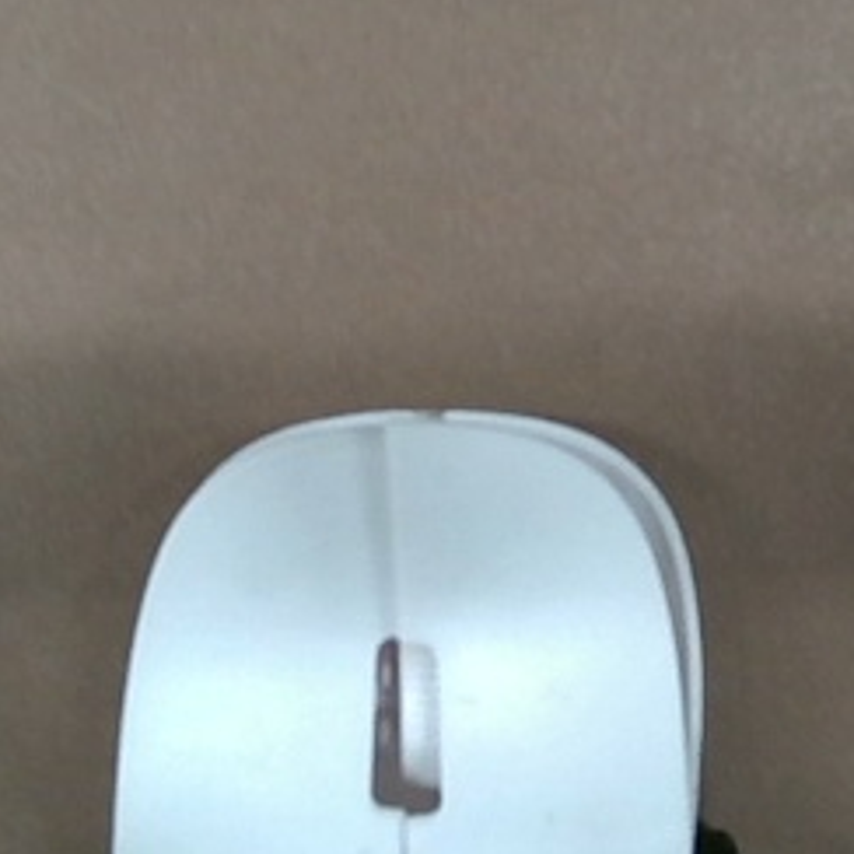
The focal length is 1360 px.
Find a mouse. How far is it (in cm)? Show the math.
Position in the image: (407, 743)
Endpoints: (113, 834), (694, 834)
Apparent span = 694 - 113 = 581 px
Physical span: about 5.7 cm
Distance = focal length * physical span / apparent span = 1360 * 5.7 / 581 = 13.3 cm
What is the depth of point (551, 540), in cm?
13.4
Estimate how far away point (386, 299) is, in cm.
14.3
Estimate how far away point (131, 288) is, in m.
0.141
